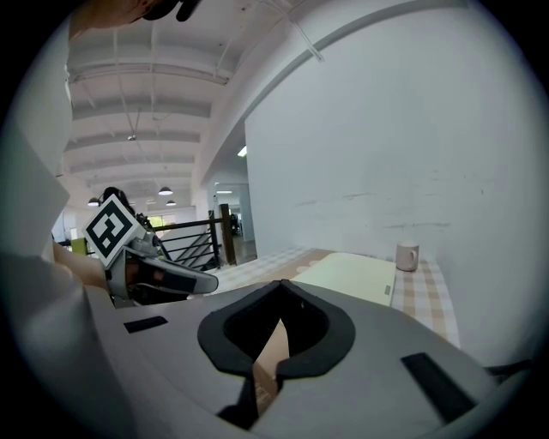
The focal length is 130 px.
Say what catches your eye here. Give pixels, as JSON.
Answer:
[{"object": "case", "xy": [351, 275]}]

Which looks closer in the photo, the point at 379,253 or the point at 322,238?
the point at 379,253

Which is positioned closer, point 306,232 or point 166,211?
point 306,232

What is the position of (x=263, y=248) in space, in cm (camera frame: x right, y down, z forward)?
(-14.0, 30.6, 123.6)

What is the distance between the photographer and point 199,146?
3.771 metres

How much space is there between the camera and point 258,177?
118.6 centimetres

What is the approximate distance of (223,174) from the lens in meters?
4.361

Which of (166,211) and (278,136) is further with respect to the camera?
(166,211)

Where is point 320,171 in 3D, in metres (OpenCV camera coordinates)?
(0.240, -0.256, 0.697)

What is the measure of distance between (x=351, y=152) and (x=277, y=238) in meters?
0.800

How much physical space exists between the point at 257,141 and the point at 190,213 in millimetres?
5310

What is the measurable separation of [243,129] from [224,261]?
8.299ft

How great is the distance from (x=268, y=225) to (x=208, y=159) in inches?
101.62

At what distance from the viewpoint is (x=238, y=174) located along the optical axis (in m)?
4.758

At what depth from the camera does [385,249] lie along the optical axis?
0.471m

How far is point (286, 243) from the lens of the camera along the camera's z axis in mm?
979

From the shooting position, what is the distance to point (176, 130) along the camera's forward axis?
9.408 feet

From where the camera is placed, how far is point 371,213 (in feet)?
1.696
